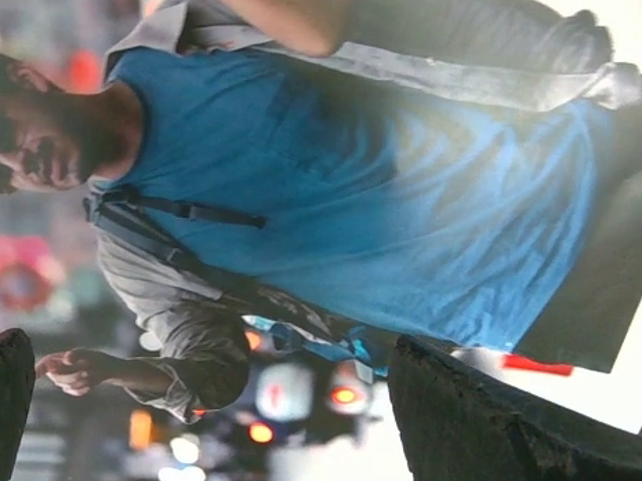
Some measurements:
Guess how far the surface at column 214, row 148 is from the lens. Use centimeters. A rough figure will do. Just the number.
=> 16
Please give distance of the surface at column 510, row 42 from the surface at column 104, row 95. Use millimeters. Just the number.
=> 103
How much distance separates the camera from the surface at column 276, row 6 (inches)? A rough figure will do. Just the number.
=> 6
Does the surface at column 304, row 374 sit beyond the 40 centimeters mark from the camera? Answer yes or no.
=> no
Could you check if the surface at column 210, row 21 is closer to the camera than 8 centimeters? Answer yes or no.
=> no
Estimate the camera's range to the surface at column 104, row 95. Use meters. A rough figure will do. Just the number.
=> 0.15
